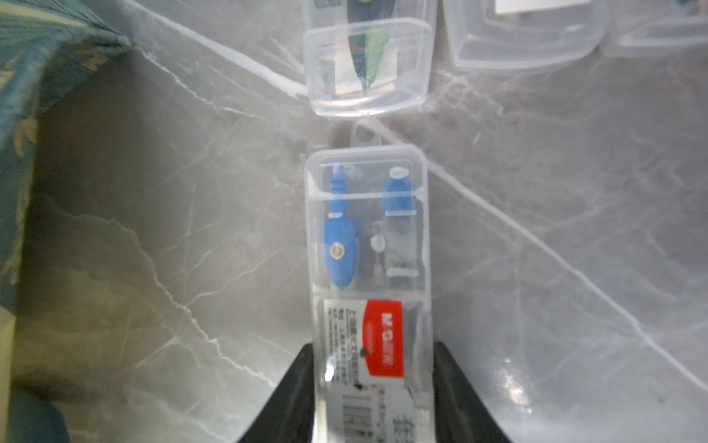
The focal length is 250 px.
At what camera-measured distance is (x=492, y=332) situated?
8.7 centimetres

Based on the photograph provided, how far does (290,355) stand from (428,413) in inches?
2.20

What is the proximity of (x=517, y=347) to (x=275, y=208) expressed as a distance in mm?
99

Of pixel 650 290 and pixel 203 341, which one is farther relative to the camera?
pixel 203 341

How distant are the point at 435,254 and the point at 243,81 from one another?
0.096 metres

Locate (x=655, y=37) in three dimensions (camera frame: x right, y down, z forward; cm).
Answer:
(8.9, -5.1, 6.9)

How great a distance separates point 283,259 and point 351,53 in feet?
0.240

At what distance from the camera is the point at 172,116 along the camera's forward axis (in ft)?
0.352

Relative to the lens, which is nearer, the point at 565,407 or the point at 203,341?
the point at 565,407

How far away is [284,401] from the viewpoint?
6.8cm

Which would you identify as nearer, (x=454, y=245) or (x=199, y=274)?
(x=454, y=245)

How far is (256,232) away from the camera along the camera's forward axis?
0.340ft

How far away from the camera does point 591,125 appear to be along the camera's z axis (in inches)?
2.95

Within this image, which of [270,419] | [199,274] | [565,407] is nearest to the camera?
[270,419]

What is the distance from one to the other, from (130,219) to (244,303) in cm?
6.4

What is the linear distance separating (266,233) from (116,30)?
0.104m

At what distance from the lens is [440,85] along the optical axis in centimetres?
8.3

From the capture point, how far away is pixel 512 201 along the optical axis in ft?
0.268

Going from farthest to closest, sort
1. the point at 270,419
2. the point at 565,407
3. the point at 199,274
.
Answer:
the point at 199,274
the point at 565,407
the point at 270,419

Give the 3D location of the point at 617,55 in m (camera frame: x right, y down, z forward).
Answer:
(0.080, -0.047, 0.072)

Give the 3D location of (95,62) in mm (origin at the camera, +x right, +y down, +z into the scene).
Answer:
(-112, -64, 113)

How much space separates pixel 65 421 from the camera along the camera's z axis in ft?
0.443

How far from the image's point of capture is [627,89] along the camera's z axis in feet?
0.236
